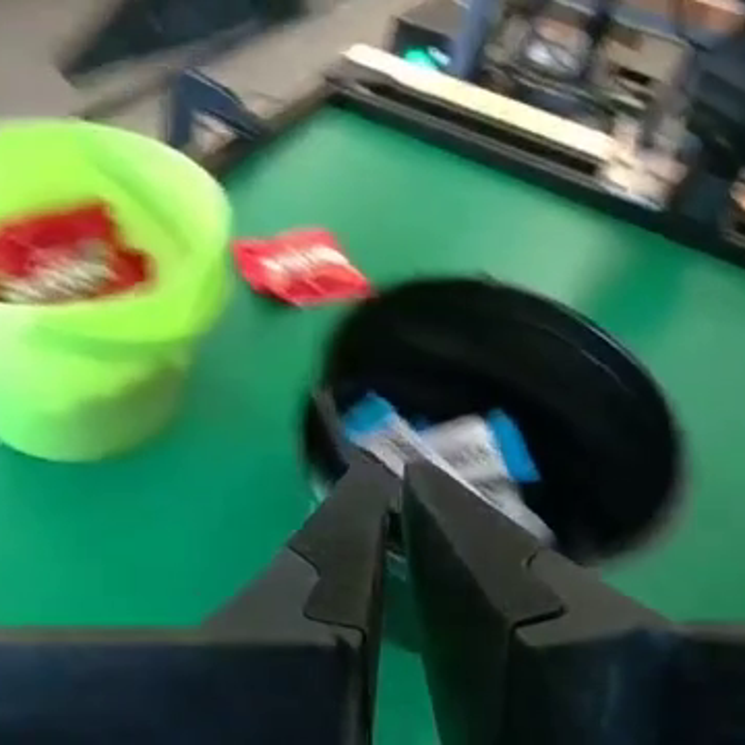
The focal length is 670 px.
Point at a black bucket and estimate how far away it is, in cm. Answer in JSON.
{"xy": [464, 348], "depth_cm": 33.0}
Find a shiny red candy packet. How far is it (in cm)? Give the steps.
Location: (294, 265)
Edge pixels: (243, 275), (348, 261)
Span in the image = √((348 − 243)² + (275 − 261)²) = 106 px
Real span ≈ 7.8 cm
Depth = focal length × real span ÷ span in the image = 670 × 7.8 ÷ 106 = 49.3 cm
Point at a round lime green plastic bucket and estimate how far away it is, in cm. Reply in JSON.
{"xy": [69, 371], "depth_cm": 27.1}
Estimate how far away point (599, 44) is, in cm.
212.7
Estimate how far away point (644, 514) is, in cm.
25.5
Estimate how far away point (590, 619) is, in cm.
5.9
